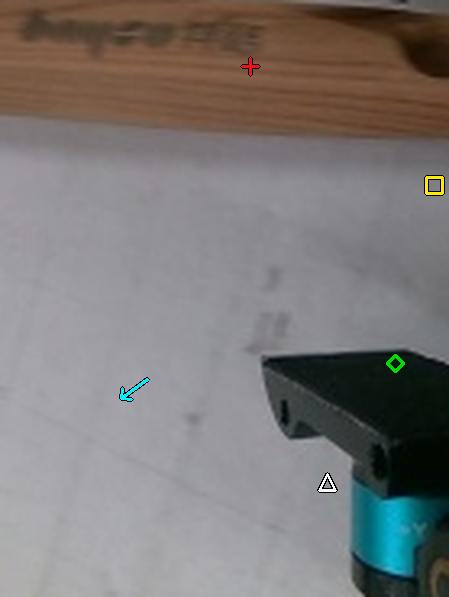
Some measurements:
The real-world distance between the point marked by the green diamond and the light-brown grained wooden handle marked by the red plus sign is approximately 1.7in.
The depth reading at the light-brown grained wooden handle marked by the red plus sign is 3.4in.
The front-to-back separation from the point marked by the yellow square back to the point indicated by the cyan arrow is 1.0in.
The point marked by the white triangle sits 4.7in from the camera.
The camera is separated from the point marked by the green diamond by 3.5in.
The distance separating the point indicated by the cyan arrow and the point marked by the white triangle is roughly 1.6in.
